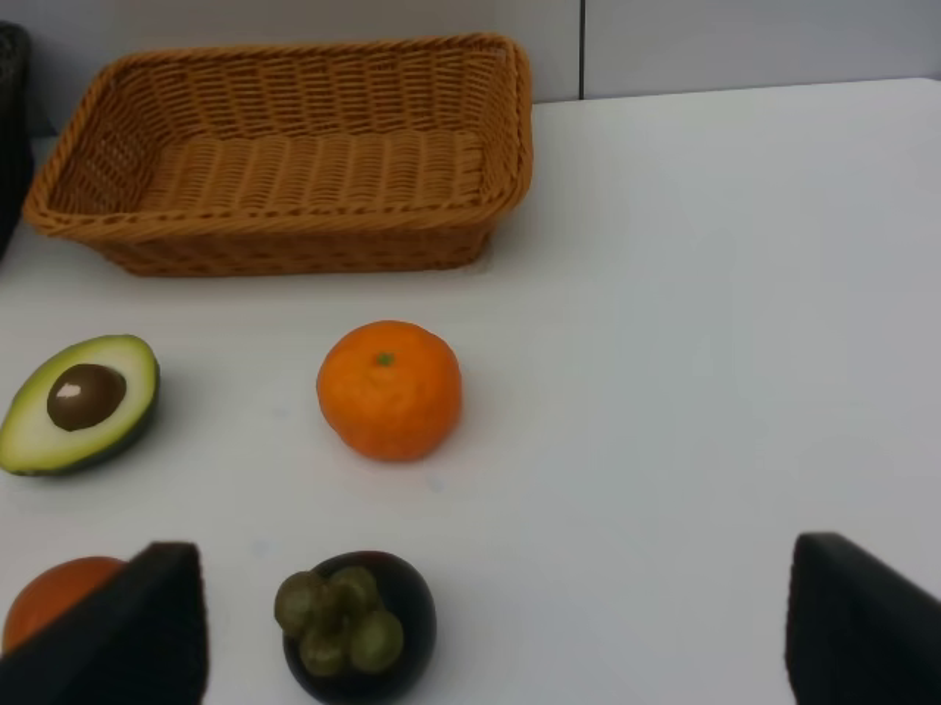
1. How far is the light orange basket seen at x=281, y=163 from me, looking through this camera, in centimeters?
About 65.6 centimeters
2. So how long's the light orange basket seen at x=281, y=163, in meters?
About 0.312 meters
